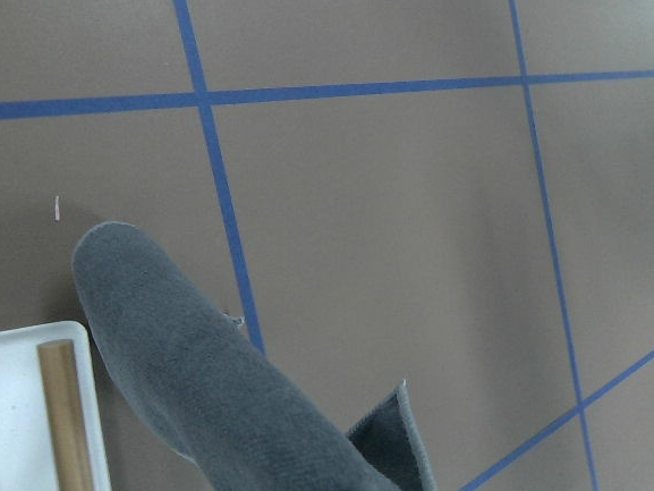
The range from the camera to pixel [450, 487] is 510 mm.
Judging by eye, pixel [280, 323] is 413 mm from the camera.
From the lens, pixel [39, 322] is about 321 mm away.
Seen from the camera, pixel [443, 322] lies at a depth of 514 mm.
From the lens, pixel [192, 265] is about 375 mm away.
The camera is separated from pixel [636, 397] by 717 mm.
Judging by eye, pixel [559, 250] is 627 mm from the camera.
